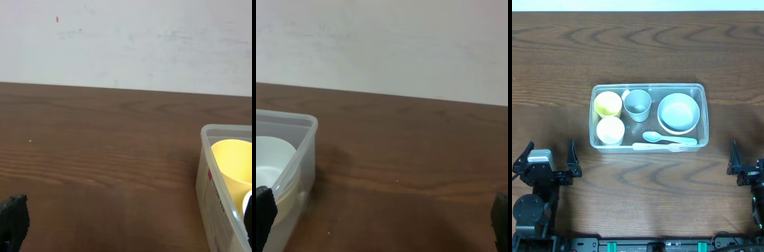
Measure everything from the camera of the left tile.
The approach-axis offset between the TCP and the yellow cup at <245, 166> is 6.4 inches.
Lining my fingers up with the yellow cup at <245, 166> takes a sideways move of 5.5 inches to the right.
